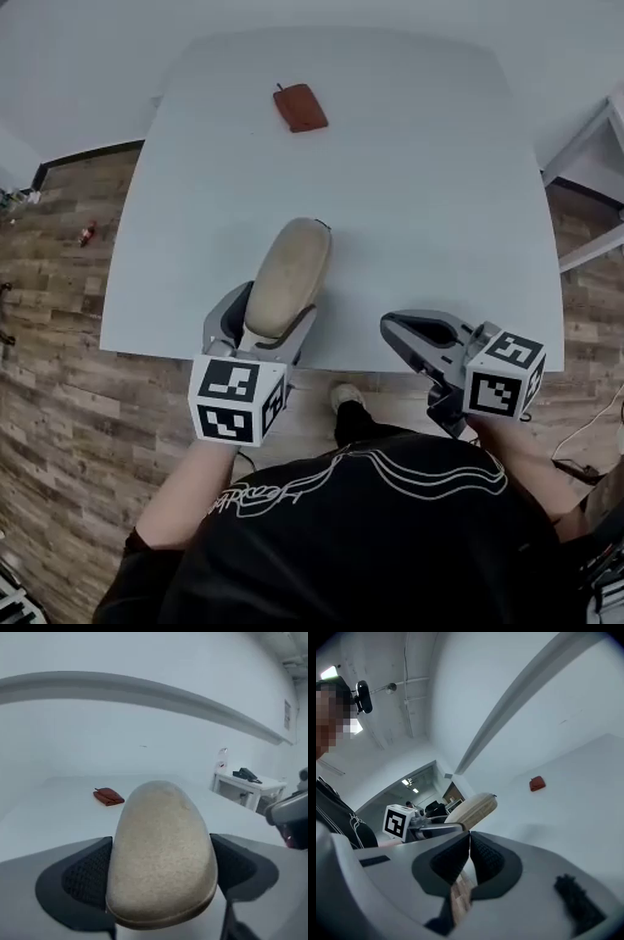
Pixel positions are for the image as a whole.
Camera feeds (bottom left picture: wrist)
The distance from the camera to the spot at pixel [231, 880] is 69 mm.
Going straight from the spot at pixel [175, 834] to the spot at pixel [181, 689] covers 1076 mm.
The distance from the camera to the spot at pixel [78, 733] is 811 mm.
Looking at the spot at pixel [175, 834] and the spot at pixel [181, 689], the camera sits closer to the spot at pixel [175, 834].
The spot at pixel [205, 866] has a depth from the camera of 72 mm.
